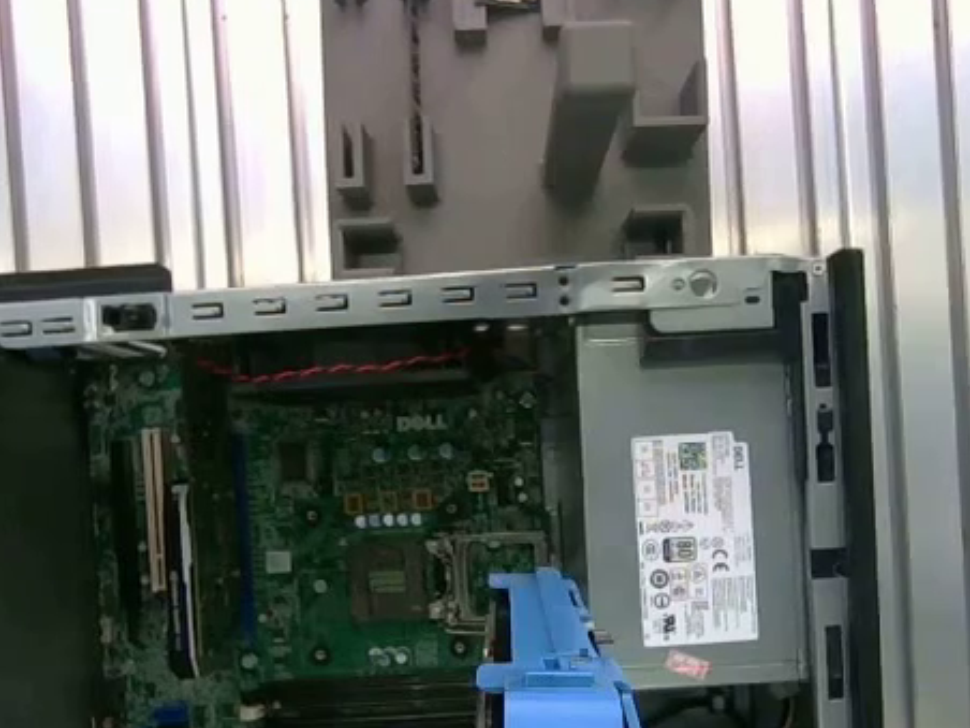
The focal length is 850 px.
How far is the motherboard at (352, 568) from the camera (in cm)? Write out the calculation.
True size ≈ 24.3 cm
Edges: (99, 583), (549, 557)
Size in pixels = √((549 - 99)² + (583 - 557)²) = 451 px
Depth = focal length · true size / size in pixels = 850 · 24.3 / 451 = 45.8 cm
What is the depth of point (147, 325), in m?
0.298
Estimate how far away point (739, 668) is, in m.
0.314
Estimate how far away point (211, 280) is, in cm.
47.1
